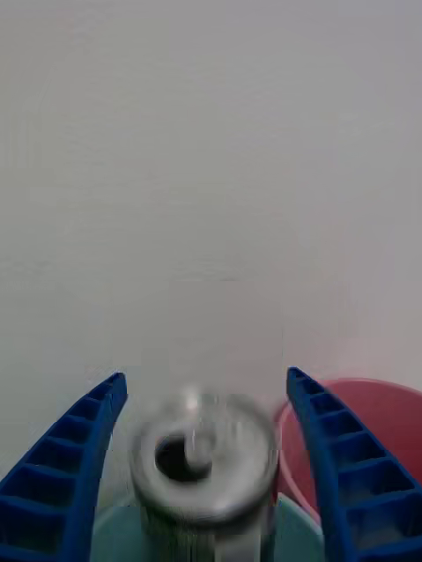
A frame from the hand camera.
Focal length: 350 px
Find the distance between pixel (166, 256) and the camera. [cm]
20.2 cm.
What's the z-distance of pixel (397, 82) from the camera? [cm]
24.9 cm.
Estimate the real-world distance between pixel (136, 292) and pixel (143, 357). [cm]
4.4 cm.
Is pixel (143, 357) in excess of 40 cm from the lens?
No.
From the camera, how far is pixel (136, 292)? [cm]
20.0 cm.
